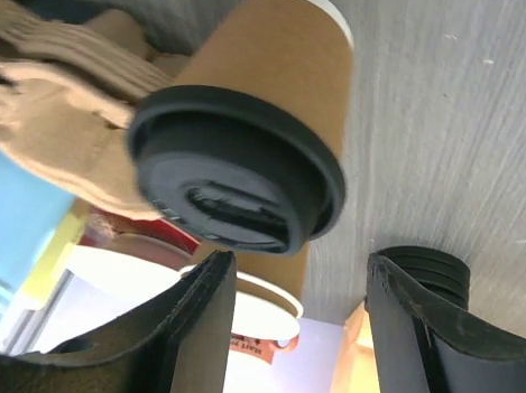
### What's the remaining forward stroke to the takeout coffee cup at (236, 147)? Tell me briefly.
Looks like 0.9 inches.

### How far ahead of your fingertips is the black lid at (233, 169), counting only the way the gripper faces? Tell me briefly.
The black lid at (233, 169) is 0.7 inches ahead.

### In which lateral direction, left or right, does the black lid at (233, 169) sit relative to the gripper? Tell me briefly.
Left, judging by the image.

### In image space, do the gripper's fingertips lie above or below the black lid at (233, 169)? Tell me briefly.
The gripper's fingertips appear below the black lid at (233, 169) in the image.

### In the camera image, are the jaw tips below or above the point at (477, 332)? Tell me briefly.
The jaw tips appear above the point at (477, 332) in the camera image.

